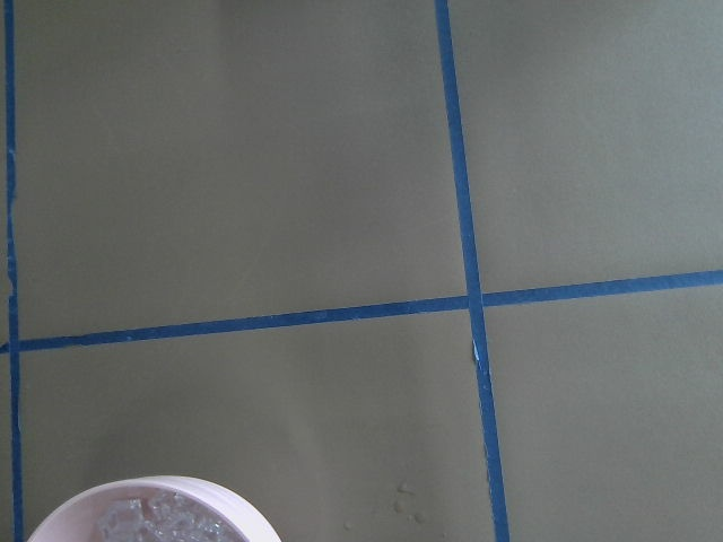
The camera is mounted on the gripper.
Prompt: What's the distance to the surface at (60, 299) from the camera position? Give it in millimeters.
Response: The surface at (60, 299) sits about 460 mm away.

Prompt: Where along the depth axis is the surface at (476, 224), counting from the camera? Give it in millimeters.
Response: Roughly 403 mm from the viewpoint.

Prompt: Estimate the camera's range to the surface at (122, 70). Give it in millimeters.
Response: It's 470 mm away.

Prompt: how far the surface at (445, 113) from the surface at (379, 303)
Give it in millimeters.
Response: Best guess: 160 mm.

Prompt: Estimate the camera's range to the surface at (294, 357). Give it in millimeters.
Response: The surface at (294, 357) sits about 419 mm away.

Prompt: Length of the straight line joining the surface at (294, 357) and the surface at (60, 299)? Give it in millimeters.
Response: 220 mm or so.

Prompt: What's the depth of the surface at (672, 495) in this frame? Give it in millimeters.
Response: That's 364 mm.

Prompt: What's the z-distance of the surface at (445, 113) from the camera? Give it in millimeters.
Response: Somewhere near 415 mm.

